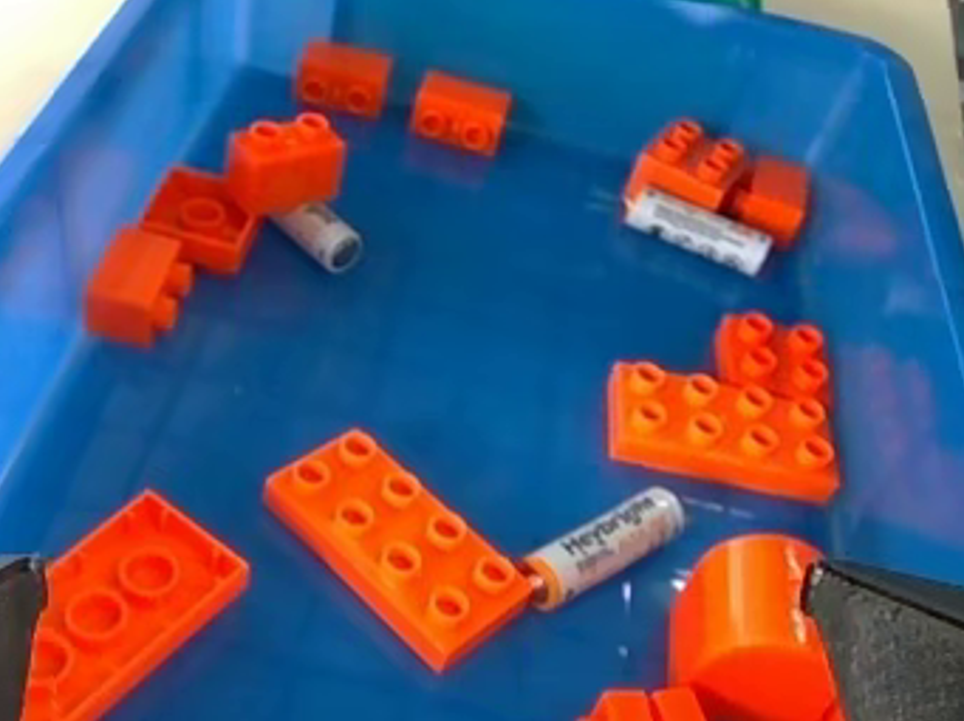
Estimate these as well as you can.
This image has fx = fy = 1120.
[request] Measure longest side of the orange brick near <422, 569>.
[reply] 59mm
[request] So how far away from us is the orange cylinder block near <750, 654> in this picture?
[reply] 224mm
